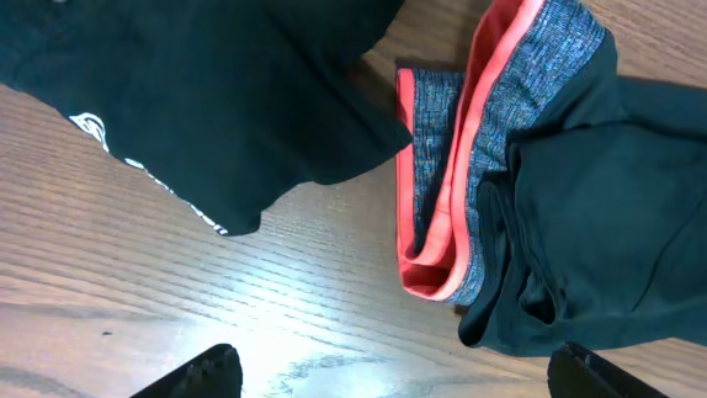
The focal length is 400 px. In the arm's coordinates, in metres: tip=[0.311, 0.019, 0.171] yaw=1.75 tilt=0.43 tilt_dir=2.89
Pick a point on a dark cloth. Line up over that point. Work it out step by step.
Dark cloth: pixel (633, 210)
Spot straight below the gripper: (345, 253)
Gap right in the picture ≈ 0.212 m
Gap up in the picture ≈ 0.031 m
Picture right, in the arm's axes = (cos(yaw), sin(yaw)) = (cos(1.75), sin(1.75)) = (-0.178, 0.984)
Picture up, in the arm's axes = (-sin(yaw), cos(yaw)) = (-0.984, -0.178)
Move = gap right · picture right + gap up · picture up = 0.212 · (-0.178, 0.984) + 0.031 · (-0.984, -0.178) = (-0.068, 0.203) m
New position = tip + move = (0.311, 0.019) + (-0.068, 0.203) = (0.243, 0.222) m
Length of the move = √((-0.068)² + 0.203²) = 0.214 m
Lined up already (within 0.02 m)? 0.214 ≥ 0.02, so no
